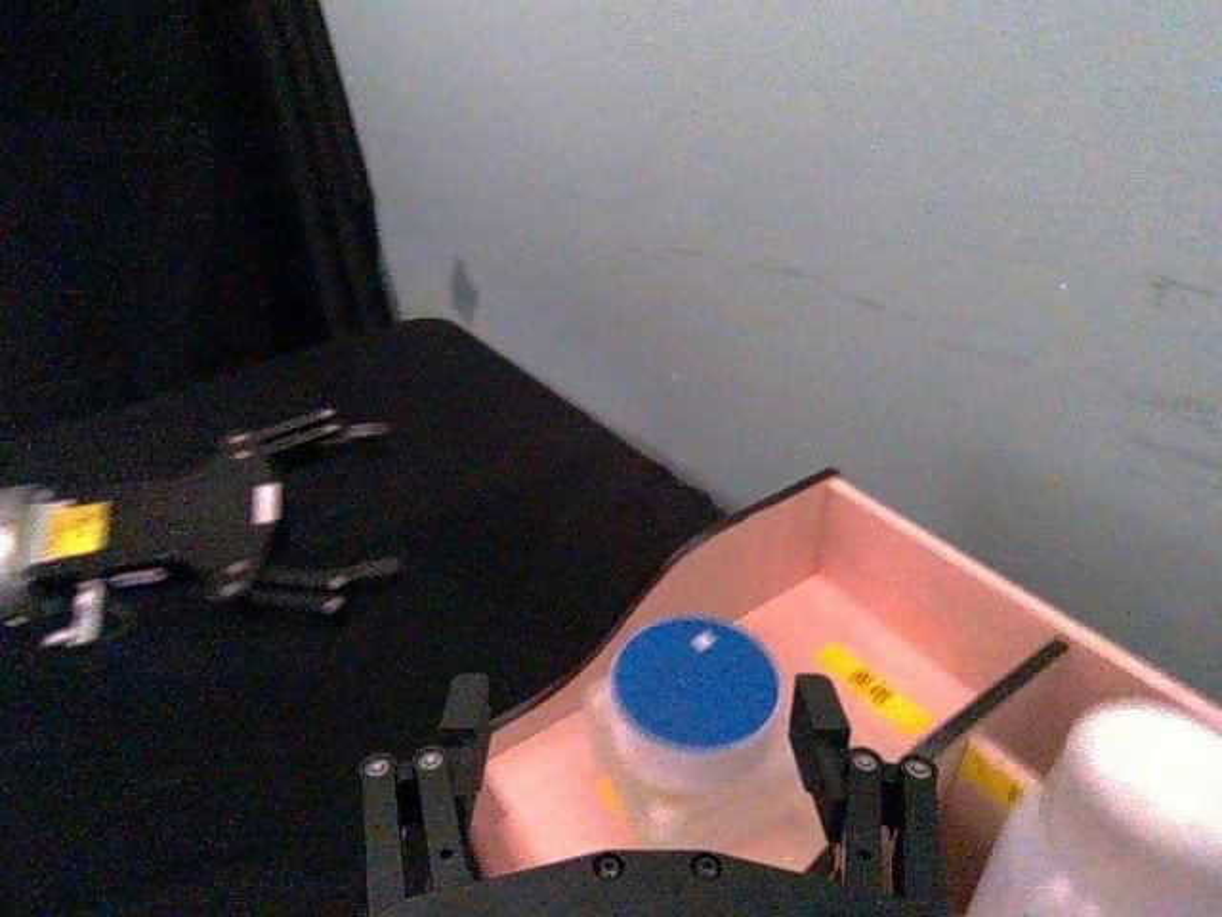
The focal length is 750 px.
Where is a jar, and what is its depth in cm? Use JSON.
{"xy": [699, 734], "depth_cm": 21.6}
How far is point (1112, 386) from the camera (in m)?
0.287
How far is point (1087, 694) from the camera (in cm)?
24.4
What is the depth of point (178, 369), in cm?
83.9
